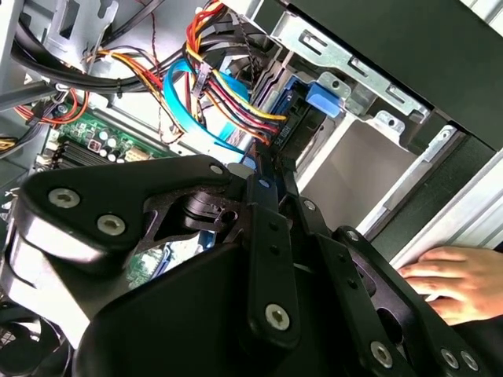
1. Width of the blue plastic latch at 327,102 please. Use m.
0.010
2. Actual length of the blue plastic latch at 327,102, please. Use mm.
18
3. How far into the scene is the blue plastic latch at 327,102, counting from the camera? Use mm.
149
